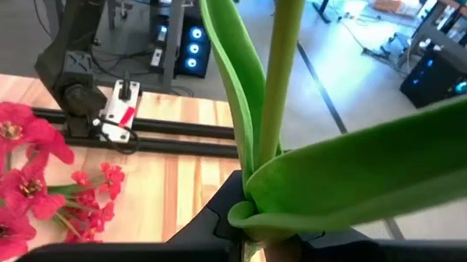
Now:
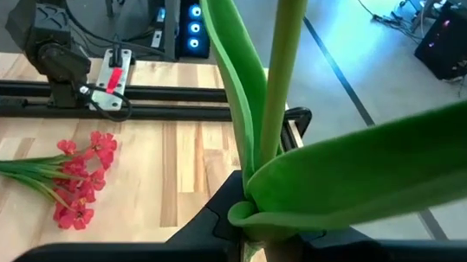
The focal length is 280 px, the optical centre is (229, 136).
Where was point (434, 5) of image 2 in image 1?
[420, 44]
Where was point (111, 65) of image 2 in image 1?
[120, 97]
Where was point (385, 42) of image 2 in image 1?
[374, 75]
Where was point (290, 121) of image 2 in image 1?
hidden
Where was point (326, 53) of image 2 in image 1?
[317, 81]
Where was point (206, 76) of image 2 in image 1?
[207, 112]
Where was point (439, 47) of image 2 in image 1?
[423, 85]
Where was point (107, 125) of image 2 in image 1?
[115, 157]
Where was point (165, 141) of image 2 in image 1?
[167, 175]
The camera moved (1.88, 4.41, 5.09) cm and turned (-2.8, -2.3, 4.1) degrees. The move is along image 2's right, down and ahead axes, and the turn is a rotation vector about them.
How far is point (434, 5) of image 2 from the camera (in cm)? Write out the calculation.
Match in image 1: (420, 44)
Lens distortion: small
Without the rotation = (420, 44) rotated by (2.8, 2.3, -4.1) degrees = (433, 11)
Shift in y = 11 - 5 = 6 px, too small to triangulate
Depth ≈ 293.0 cm
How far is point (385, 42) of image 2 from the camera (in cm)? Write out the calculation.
Match in image 1: (374, 75)
Lens distortion: small
Without the rotation = (374, 75) rotated by (2.8, 2.3, -4.1) degrees = (385, 48)
Shift in y = 48 - 42 = 6 px, too small to triangulate
Depth ≈ 282.3 cm
